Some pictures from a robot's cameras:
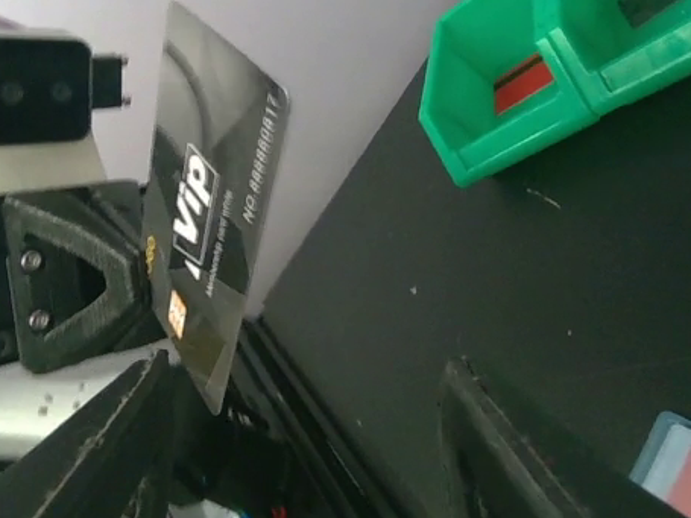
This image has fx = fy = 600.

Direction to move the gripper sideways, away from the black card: right.
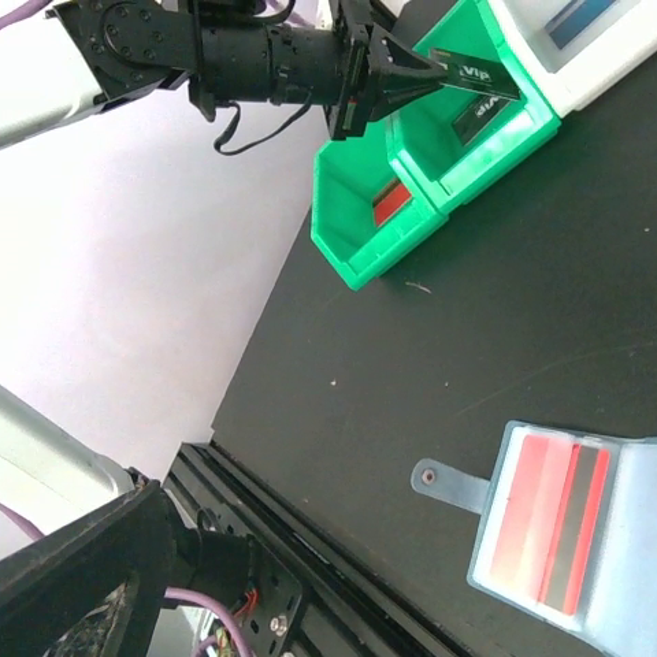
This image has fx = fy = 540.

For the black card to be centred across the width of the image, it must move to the left.
